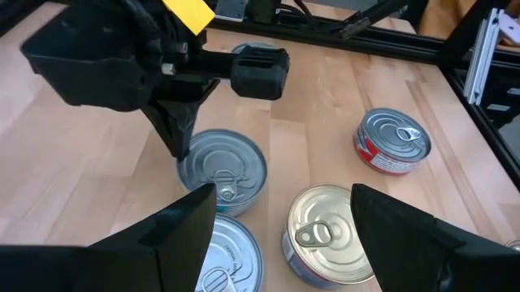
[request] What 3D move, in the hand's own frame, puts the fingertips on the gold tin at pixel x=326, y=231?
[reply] Right 42 millimeters / down 82 millimeters / forward 82 millimeters.
